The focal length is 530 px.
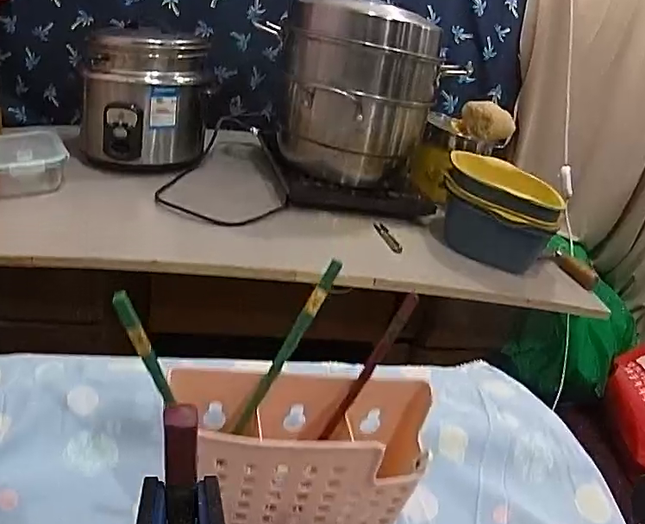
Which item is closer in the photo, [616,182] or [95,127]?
[95,127]

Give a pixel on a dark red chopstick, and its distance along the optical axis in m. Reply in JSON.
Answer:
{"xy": [180, 433], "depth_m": 0.102}

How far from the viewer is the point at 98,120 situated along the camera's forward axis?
0.87m

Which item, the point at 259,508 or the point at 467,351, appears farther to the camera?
the point at 467,351

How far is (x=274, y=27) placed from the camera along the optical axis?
3.154 feet

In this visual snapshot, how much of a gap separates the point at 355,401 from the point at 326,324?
55.8 cm

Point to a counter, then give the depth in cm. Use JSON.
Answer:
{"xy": [266, 234], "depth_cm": 81.6}

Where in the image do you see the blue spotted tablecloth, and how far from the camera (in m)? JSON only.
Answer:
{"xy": [8, 484], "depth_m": 0.358}

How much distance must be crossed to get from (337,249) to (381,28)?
1.205ft

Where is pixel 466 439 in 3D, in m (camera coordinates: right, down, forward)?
(0.157, 0.174, 0.516)

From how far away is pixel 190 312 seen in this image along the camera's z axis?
84.4 cm

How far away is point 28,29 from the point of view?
1.00 m

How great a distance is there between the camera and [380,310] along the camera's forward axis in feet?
3.11

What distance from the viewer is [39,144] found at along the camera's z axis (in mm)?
834

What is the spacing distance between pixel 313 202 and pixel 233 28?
1.604 feet

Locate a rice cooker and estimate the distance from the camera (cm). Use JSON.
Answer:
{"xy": [150, 96], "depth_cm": 86.2}

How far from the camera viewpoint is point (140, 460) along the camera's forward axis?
428 millimetres

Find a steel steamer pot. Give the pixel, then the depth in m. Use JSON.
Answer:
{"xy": [361, 88], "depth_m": 0.845}

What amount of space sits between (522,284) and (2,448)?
819mm

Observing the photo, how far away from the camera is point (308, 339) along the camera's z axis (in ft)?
3.08

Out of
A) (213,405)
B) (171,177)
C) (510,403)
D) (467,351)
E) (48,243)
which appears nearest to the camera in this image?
(213,405)

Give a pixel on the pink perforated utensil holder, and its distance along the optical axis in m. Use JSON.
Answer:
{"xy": [309, 493], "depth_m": 0.330}

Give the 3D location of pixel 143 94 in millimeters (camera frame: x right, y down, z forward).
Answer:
(-292, -300, 856)
